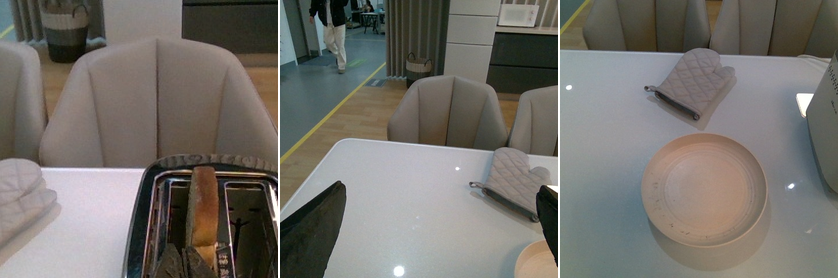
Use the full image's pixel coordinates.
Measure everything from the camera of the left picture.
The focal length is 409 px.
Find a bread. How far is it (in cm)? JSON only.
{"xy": [203, 208], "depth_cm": 31.7}
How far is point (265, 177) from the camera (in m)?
0.408
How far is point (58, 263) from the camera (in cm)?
57.7
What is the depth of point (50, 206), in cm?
65.9
